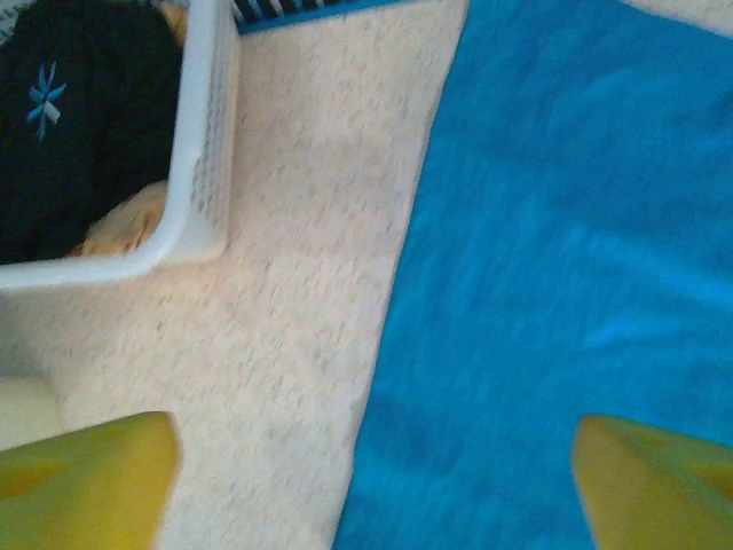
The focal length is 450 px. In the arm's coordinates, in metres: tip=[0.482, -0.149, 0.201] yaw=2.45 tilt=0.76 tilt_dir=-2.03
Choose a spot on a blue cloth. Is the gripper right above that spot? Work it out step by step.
Blue cloth: pixel (564, 283)
Going straight down, the gripper lands at: (440, 410)
Gap right in the picture ≈ 0.076 m
Gap up in the picture ≈ 0.073 m
Picture right, in the arm's axes = (cos(yaw), sin(yaw)) = (cos(2.45), sin(2.45)) = (-0.770, 0.638)
Picture up, in the arm's axes = (-sin(yaw), cos(yaw)) = (-0.638, -0.770)
Move = gap right · picture right + gap up · picture up = 0.076 · (-0.770, 0.638) + 0.073 · (-0.638, -0.770) = (-0.105, -0.008) m
Goal = tip + move = (0.482, -0.149) + (-0.105, -0.008) = (0.377, -0.157) m
Distance to move = √((-0.105)² + (-0.008)²) = 0.105 m
Lined up (within 0.02 m)? 0.105 ≥ 0.02, so no
